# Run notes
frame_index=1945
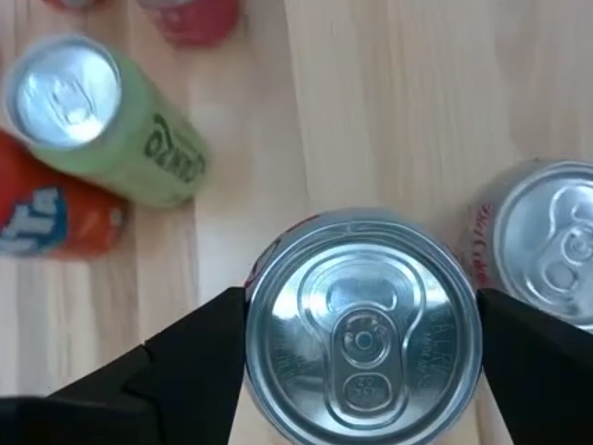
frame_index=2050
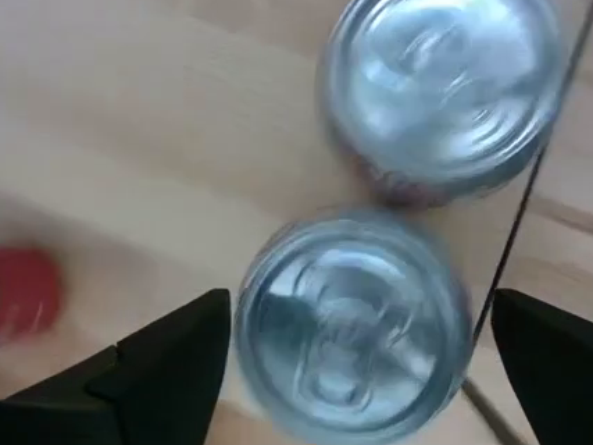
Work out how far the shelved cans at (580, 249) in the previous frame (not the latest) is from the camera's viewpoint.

The estimated depth of the shelved cans at (580, 249) in the previous frame (not the latest) from the camera is 13.1 centimetres.

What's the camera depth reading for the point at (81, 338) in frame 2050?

The z-distance from the camera to the point at (81, 338) in frame 2050 is 29.9 centimetres.

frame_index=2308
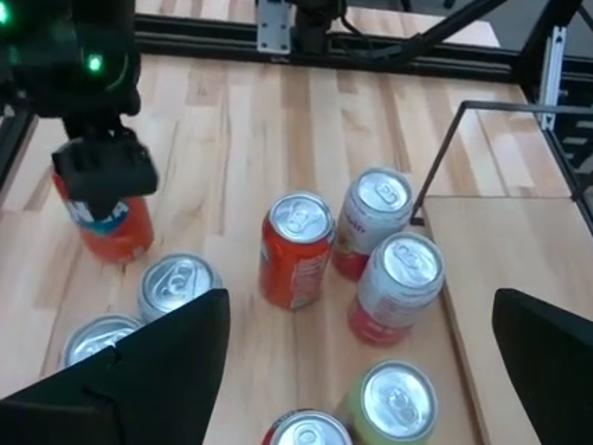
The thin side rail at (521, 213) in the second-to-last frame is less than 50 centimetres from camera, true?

Yep.

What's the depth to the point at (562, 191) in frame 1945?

The depth of the point at (562, 191) in frame 1945 is 13.7 centimetres.

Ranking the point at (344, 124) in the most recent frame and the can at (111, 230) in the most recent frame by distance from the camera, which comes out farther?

Given the point at (344, 124) in the most recent frame and the can at (111, 230) in the most recent frame, the farther one from the lens is the point at (344, 124) in the most recent frame.

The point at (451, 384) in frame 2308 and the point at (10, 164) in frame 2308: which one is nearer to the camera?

Measured from the camera, the closer of the point at (451, 384) in frame 2308 and the point at (10, 164) in frame 2308 is the point at (451, 384) in frame 2308.

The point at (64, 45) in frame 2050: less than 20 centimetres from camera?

Nope.

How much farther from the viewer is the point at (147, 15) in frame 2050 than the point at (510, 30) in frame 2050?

With the point at (510, 30) in frame 2050 set to zero depth, the point at (147, 15) in frame 2050 sits at 16.1 centimetres.

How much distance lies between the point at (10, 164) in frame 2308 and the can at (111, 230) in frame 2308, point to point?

A string stretched from the point at (10, 164) in frame 2308 to the can at (111, 230) in frame 2308 would measure 21.2 centimetres.

